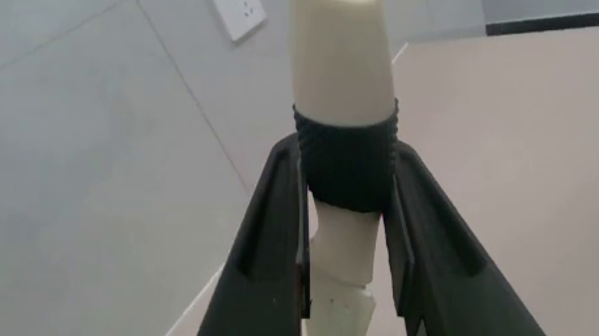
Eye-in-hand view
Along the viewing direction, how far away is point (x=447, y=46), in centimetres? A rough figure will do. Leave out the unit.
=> 97
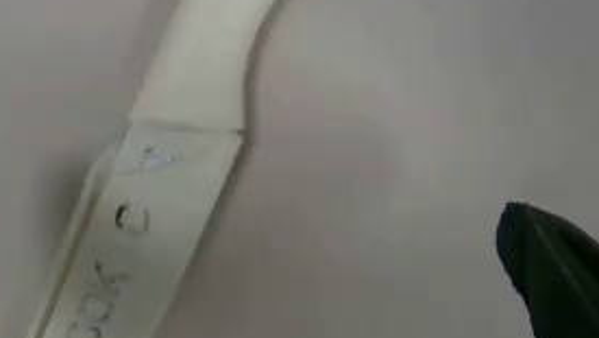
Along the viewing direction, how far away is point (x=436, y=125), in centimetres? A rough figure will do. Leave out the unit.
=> 16
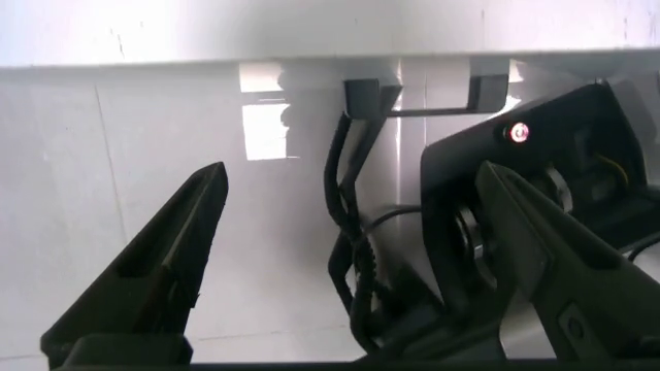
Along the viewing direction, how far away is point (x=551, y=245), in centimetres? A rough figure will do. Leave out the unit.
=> 9
